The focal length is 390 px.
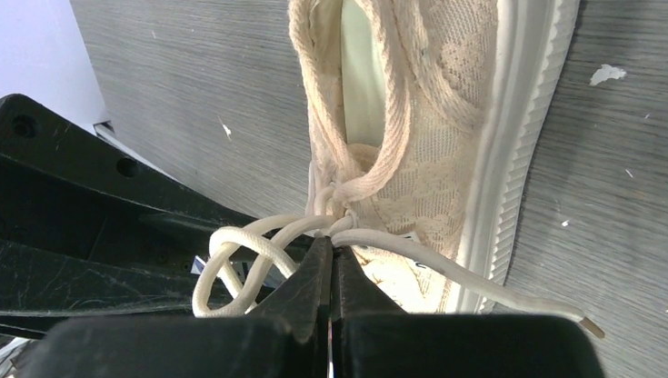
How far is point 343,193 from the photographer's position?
14.4 centimetres

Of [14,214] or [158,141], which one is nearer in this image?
[14,214]

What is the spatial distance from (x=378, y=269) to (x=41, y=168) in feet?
0.425

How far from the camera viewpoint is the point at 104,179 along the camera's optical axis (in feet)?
0.461

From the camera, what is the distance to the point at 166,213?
0.145 meters

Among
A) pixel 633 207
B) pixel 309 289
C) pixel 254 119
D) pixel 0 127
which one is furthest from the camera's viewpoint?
pixel 254 119

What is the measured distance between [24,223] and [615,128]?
21.0 centimetres

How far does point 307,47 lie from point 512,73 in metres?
0.066

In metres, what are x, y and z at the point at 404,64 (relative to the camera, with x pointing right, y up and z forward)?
(0.019, 0.034, 0.107)

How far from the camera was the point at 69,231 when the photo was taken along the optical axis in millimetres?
142

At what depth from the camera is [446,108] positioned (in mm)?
116

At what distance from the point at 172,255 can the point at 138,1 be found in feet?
0.987

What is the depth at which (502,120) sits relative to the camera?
13.2 cm

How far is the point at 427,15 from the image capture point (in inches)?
4.20

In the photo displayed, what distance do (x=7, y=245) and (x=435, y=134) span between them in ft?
0.440

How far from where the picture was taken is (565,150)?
0.510 feet

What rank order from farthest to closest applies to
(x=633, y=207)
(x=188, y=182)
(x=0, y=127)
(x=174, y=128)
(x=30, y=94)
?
(x=30, y=94)
(x=188, y=182)
(x=174, y=128)
(x=633, y=207)
(x=0, y=127)

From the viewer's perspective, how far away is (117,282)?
0.424 ft

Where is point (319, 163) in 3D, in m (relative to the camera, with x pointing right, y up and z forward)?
(-0.006, 0.011, 0.163)

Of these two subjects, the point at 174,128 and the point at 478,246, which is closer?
the point at 478,246

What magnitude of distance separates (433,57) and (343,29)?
0.109 feet

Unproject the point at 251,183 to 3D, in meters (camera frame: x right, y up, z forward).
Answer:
(-0.073, 0.005, 0.350)

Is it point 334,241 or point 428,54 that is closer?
point 428,54
